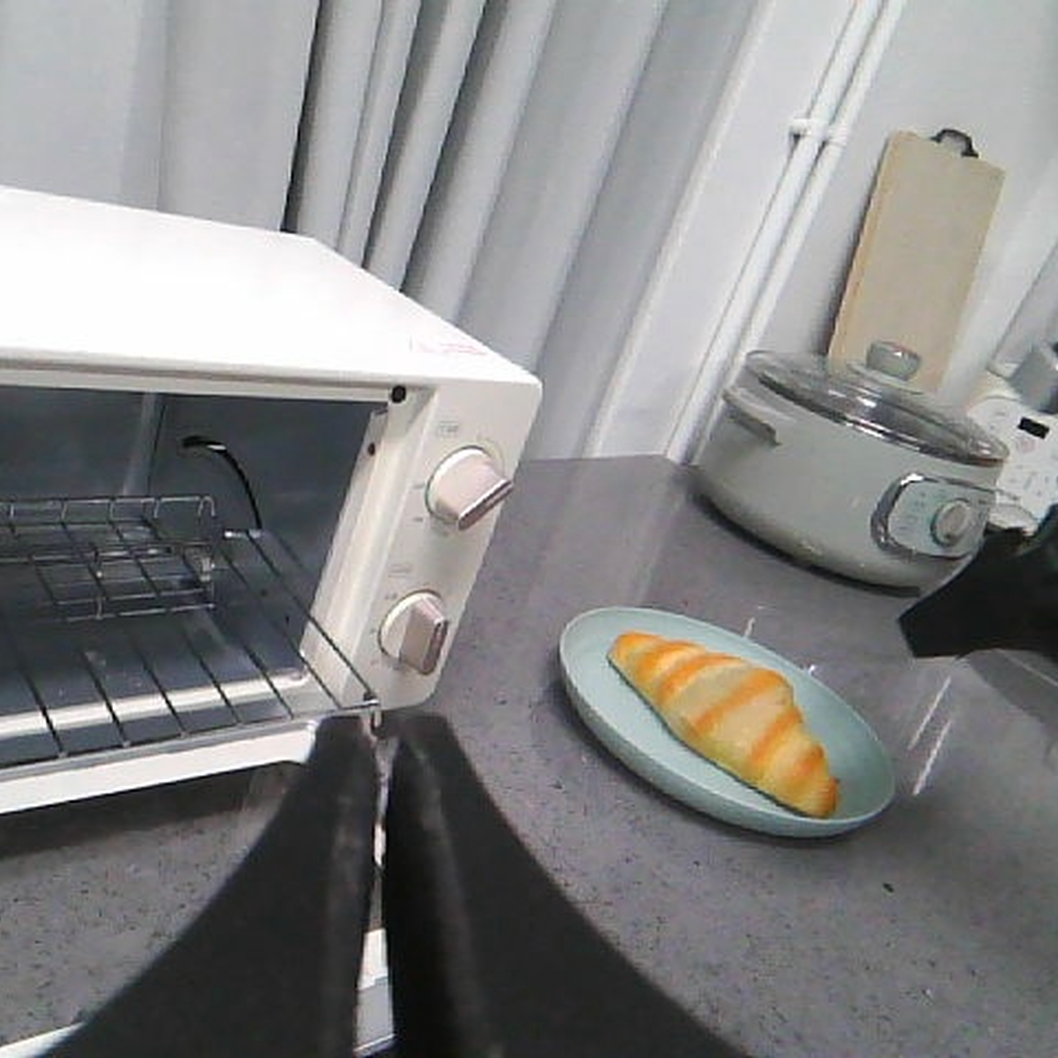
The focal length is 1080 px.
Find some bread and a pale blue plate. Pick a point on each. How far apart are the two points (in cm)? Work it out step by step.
Bread: at (728, 706), depth ≈ 62.0 cm
Pale blue plate: at (611, 706), depth ≈ 62.9 cm
Offset in the image plane ≈ 6.4 cm
Depth offset = 62.9 − 62.0 = 0.9 cm
Distance = √(offset in the image plane² + depth offset²) = √(6.4² + 0.9²) = 6.5 cm
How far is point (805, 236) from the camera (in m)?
1.078
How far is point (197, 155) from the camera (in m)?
0.646
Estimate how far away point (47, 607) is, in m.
0.536
